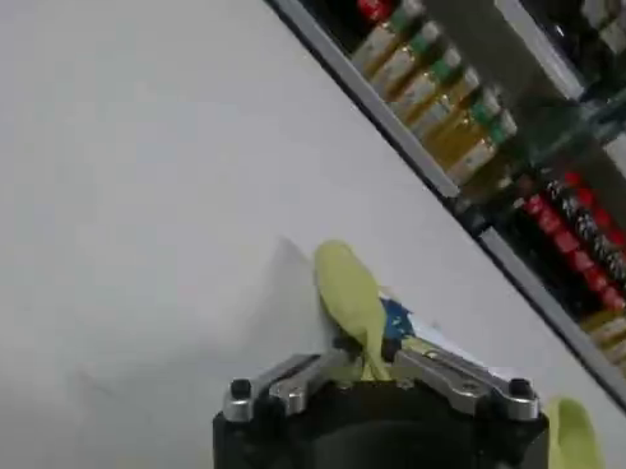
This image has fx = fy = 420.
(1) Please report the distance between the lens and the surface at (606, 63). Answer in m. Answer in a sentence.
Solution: That's 0.927 m.
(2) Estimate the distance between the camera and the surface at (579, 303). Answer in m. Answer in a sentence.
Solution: The camera is 1.129 m from the surface at (579, 303).
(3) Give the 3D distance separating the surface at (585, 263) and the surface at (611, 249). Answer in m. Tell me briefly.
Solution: Close to 0.072 m.
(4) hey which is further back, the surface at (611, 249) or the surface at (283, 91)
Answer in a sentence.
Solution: It's the surface at (611, 249).
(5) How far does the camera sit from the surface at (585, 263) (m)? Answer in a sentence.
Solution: The camera is 1.066 m from the surface at (585, 263).
